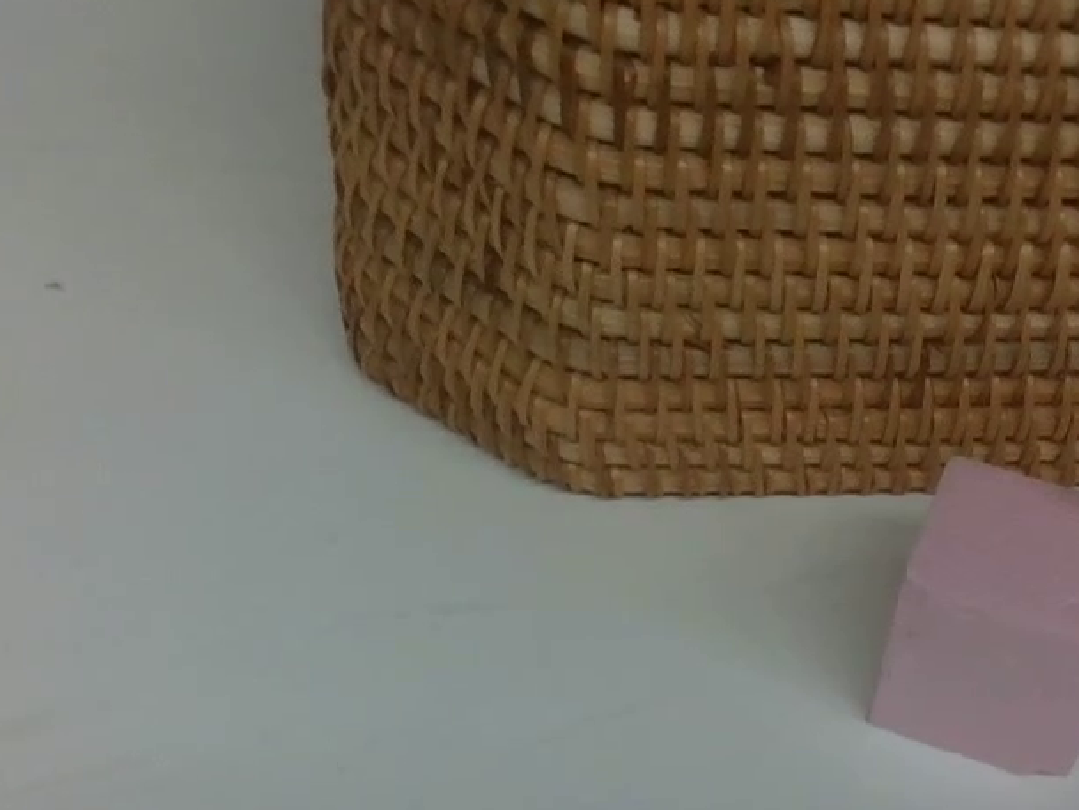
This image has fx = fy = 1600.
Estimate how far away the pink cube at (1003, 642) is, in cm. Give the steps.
Physical size: about 4.6 cm
Edge pixels: (970, 755), (1050, 487)
Size in the image = sqrt((1050 - 970)^2 + (755 - 487)^2) = 280 px
Distance = focal length * physical size / size in the image = 1600 * 4.6 / 280 = 26.3 cm
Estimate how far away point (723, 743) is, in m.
0.27
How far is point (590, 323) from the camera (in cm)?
27.3
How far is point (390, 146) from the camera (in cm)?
28.0
